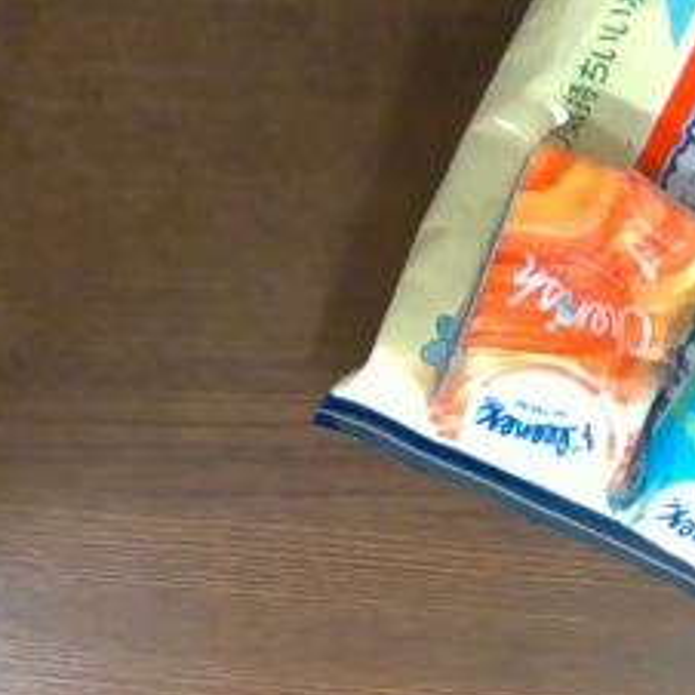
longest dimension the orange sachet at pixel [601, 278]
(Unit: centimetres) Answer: 7.7 centimetres
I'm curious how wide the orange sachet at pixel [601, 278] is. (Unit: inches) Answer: 2.0 inches
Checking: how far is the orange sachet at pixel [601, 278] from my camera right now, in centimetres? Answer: 24.1 centimetres
